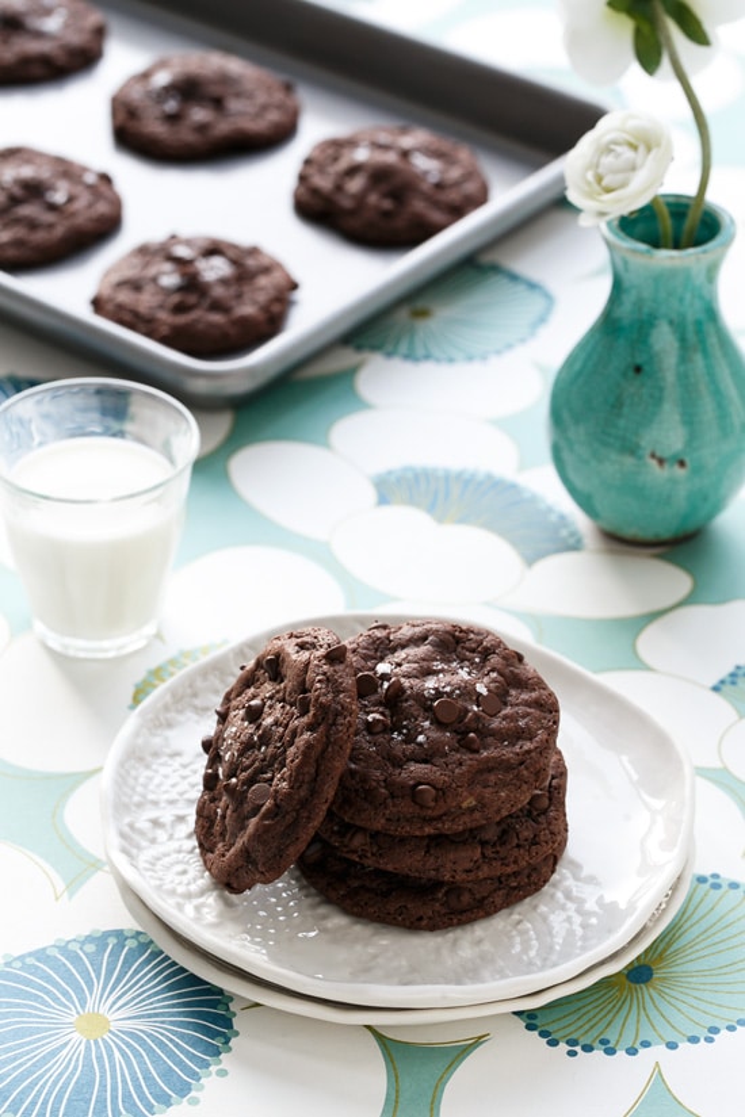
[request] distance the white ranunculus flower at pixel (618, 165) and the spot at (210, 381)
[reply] Going straight from the white ranunculus flower at pixel (618, 165) to the spot at (210, 381) covers 9.0 inches.
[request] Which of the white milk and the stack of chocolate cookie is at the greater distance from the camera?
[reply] Between the white milk and the stack of chocolate cookie, the one lying at greater depth is the white milk.
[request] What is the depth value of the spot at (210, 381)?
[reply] Along the camera's viewing axis, the spot at (210, 381) is 38.9 inches out.
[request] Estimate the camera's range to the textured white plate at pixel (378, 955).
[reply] Looking through the camera, the textured white plate at pixel (378, 955) is about 28.5 inches away.
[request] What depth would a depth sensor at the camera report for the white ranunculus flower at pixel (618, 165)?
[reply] In this image, the depth of the white ranunculus flower at pixel (618, 165) is roughly 33.0 inches.
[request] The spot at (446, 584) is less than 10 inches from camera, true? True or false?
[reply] false
